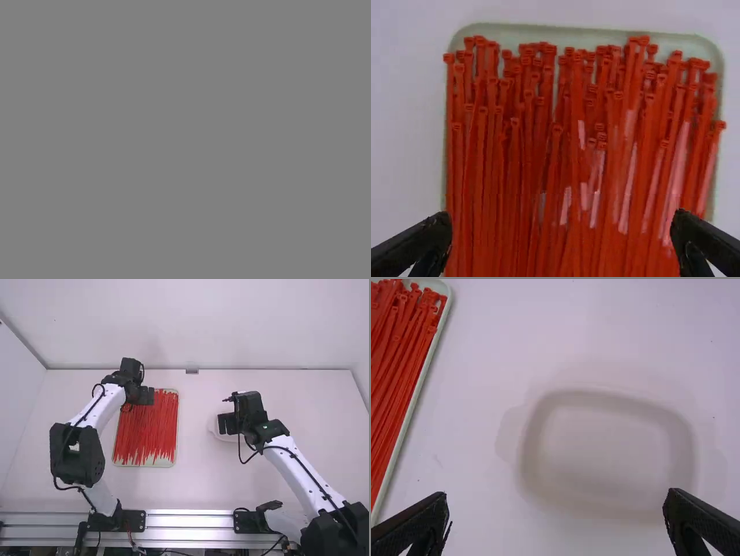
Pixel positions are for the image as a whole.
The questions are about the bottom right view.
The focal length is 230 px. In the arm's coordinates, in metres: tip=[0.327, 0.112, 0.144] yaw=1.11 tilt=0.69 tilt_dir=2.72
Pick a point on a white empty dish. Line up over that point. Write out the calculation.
White empty dish: pixel (604, 448)
Spot straight below the gripper: (563, 485)
Gap right in the image ≈ 0.050 m
Gap up in the image ≈ 0.041 m
Image right, in the arm's axes = (cos(yaw), sin(yaw)) = (cos(1.11), sin(1.11)) = (0.445, 0.896)
Image up, in the arm's axes = (-sin(yaw), cos(yaw)) = (-0.896, 0.445)
Move = gap right × image right + gap up × image up = 0.050 × (0.445, 0.896) + 0.041 × (-0.896, 0.445) = (-0.014, 0.063) m
New position = tip + move = (0.327, 0.112) + (-0.014, 0.063) = (0.313, 0.175) m
Length of the move = √((-0.014)² + 0.063²) = 0.065 m
Already lined up (within 0.02 m)? 0.065 ≥ 0.02, so no
